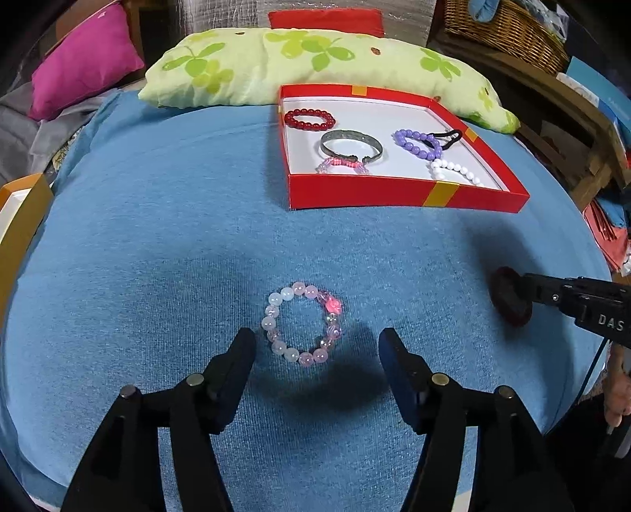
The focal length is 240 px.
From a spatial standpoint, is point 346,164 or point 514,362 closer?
point 514,362

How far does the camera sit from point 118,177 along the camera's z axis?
0.21 metres

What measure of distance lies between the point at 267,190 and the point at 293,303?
104 mm

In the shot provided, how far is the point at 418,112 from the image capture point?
320 mm

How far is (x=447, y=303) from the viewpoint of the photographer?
143 millimetres

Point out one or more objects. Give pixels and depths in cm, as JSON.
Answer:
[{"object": "red box", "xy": [394, 193], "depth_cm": 17.3}]

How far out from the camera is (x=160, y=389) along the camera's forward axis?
0.11 metres

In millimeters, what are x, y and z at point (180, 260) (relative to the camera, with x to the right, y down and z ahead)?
(-95, -7, 151)

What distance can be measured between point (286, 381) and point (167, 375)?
0.232ft

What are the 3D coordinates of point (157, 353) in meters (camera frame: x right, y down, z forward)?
(-0.095, 0.050, 0.117)

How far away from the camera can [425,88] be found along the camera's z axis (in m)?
0.31

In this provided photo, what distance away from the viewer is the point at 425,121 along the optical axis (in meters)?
0.30

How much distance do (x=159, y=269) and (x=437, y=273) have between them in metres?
0.20

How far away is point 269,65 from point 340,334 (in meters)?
0.40

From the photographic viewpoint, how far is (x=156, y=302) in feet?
0.44

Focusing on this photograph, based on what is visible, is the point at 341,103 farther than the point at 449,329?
Yes

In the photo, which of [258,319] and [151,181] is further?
[151,181]

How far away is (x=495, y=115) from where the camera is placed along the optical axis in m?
0.34
